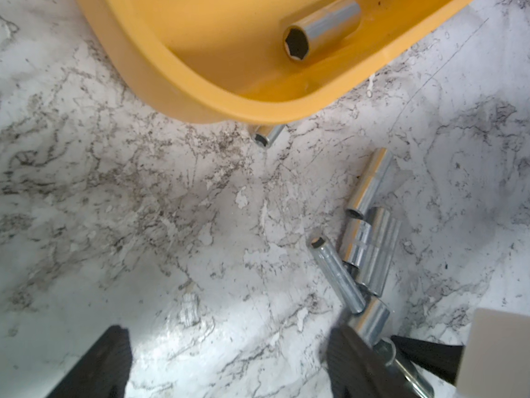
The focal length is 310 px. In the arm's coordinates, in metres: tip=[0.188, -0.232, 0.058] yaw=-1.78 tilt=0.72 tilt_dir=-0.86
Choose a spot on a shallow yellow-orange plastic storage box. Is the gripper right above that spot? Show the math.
Shallow yellow-orange plastic storage box: pixel (153, 37)
Where the gripper would land: (171, 294)
Error right in the picture ≈ -0.026 m
Error up in the picture ≈ 0.077 m
Picture right, in the arm's axes = (cos(yaw), sin(yaw)) = (cos(-1.78), sin(-1.78)) = (-0.208, -0.978)
Picture up, in the arm's axes = (-sin(yaw), cos(yaw)) = (0.978, -0.208)
Move = error right × picture right + error up × picture up = -0.026 × (-0.208, -0.978) + 0.077 × (0.978, -0.208) = (0.081, 0.009) m
Target = tip + move = (0.188, -0.232) + (0.081, 0.009) = (0.269, -0.223) m
Distance to move = √(0.081² + 0.009²) = 0.081 m
Lined up (within 0.02 m)? 0.081 ≥ 0.02, so no
